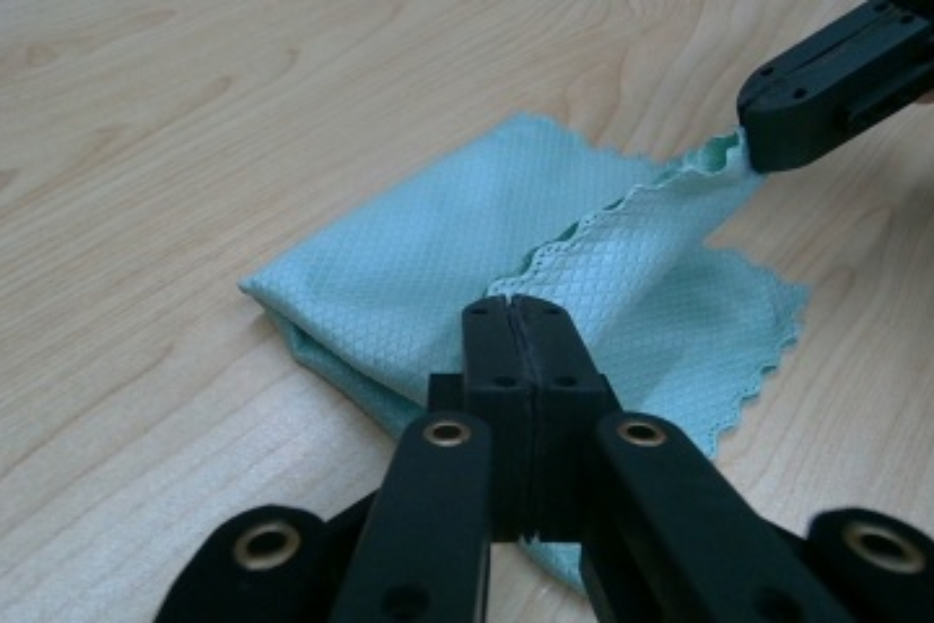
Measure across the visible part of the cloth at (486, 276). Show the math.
True span: about 17.2 cm
Edges: (269, 262), (805, 297)
Span in the image = sqrt((805 - 269)^2 + (297 - 262)^2) = 537 px
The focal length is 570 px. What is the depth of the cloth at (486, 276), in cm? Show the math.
Distance = focal length * true span / span in the image = 570 * 17.2 / 537 = 18.3 cm
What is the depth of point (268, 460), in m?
0.140
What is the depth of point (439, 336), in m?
0.142
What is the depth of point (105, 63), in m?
0.225
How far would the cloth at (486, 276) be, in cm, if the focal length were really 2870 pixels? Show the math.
Distance = focal length * true span / span in the image = 2870 * 17.2 / 537 = 91.9 cm
